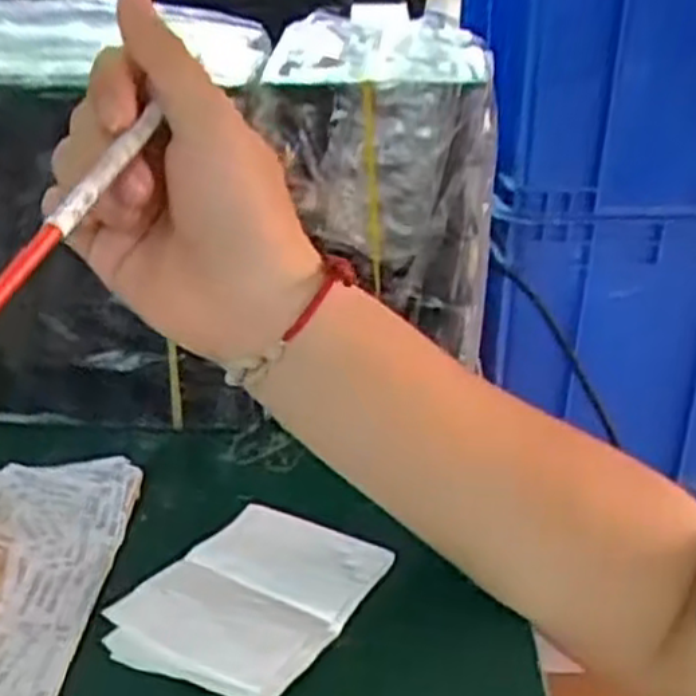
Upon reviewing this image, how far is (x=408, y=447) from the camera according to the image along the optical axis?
36.2 centimetres

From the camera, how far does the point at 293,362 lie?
343mm

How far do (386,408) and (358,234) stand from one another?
11.4 centimetres

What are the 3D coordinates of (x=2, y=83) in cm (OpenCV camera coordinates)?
(-15.3, -11.7, 42.6)

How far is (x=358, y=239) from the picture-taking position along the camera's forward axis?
44.5 centimetres

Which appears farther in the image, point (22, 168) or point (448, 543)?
point (22, 168)

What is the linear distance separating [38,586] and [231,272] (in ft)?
0.497

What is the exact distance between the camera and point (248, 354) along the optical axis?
33.3cm

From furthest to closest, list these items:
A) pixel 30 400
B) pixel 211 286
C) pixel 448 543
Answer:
pixel 30 400 > pixel 448 543 > pixel 211 286

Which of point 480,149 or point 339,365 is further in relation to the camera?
point 480,149

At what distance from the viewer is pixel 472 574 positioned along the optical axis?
1.210ft

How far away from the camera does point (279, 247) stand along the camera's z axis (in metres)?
0.327

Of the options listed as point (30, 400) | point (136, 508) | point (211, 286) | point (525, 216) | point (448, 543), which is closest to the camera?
point (211, 286)

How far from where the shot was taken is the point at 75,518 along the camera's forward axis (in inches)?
16.01

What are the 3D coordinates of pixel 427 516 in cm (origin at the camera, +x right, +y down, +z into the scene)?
(3.0, 6.4, 36.4)

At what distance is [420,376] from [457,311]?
111 millimetres

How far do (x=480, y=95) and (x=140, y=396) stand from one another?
0.702 ft

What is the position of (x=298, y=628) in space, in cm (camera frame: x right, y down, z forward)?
(-1.8, 10.2, 34.7)

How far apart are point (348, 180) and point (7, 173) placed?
154 mm

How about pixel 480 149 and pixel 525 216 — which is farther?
pixel 525 216

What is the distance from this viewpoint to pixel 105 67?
1.059ft

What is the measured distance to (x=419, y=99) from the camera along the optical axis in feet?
1.377

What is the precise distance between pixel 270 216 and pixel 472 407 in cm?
10.7
